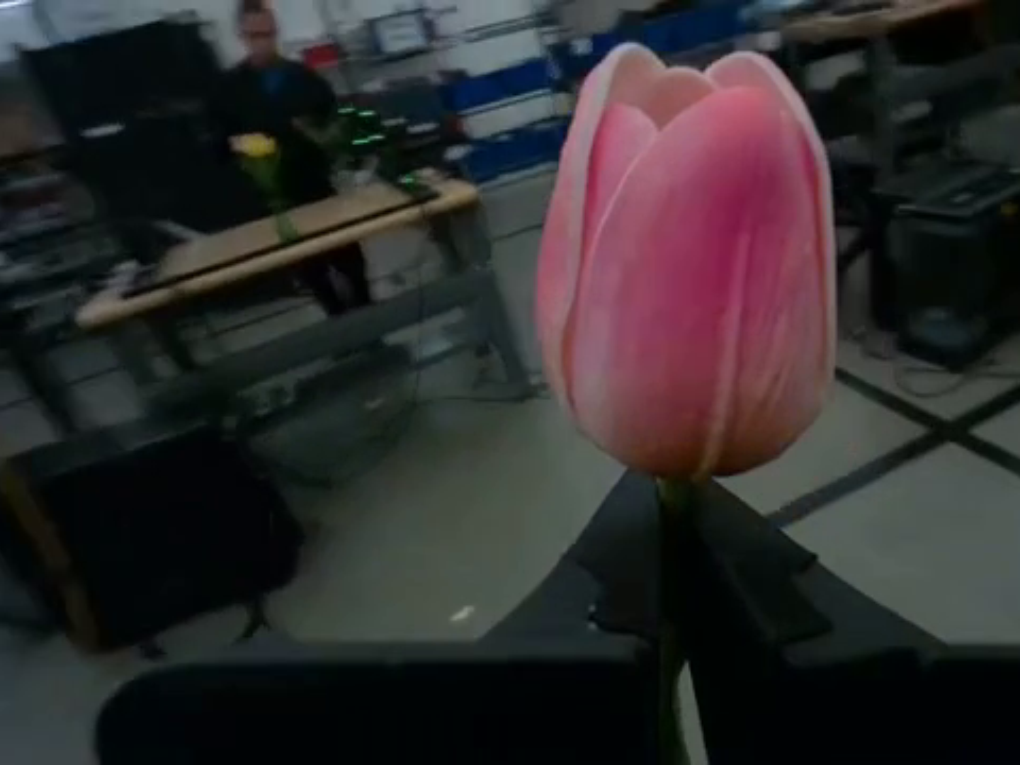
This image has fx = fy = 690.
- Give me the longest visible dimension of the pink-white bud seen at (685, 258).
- approximately 0.054 metres
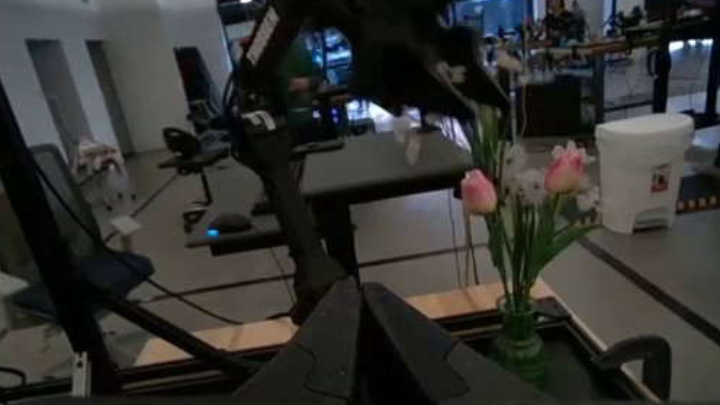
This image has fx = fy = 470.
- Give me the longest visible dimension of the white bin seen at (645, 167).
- approximately 0.645 metres
